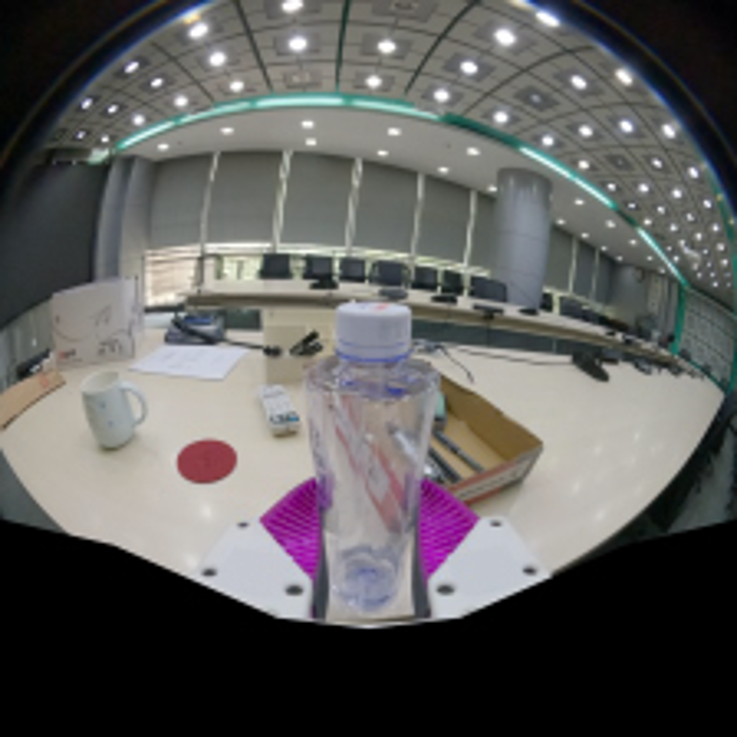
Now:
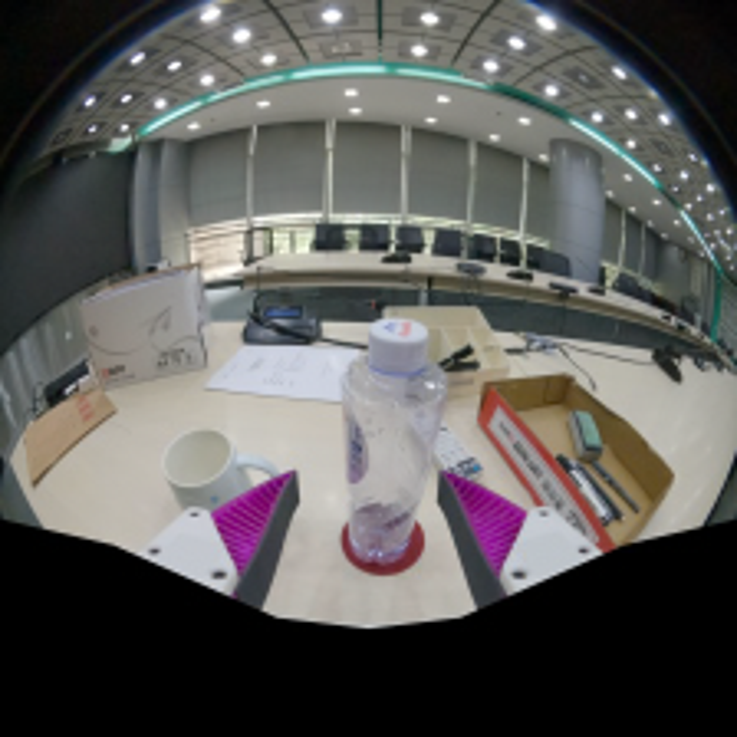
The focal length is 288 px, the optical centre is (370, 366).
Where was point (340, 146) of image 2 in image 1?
[294, 177]
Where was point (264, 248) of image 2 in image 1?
[214, 275]
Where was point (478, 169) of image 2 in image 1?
[425, 202]
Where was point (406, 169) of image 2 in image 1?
[354, 202]
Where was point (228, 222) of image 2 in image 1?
[183, 247]
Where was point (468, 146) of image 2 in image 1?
[417, 179]
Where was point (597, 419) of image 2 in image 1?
[447, 396]
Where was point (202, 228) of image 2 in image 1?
[159, 251]
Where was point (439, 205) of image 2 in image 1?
[384, 238]
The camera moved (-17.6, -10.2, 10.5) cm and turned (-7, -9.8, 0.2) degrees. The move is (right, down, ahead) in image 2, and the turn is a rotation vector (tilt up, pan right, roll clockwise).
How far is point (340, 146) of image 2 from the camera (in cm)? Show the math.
In image 1: (294, 177)
Lens distortion: too large to triangulate
Depth ≈ 390.9 cm
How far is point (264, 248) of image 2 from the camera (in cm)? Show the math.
In image 1: (214, 275)
Lens distortion: too large to triangulate
Depth ≈ 450.6 cm
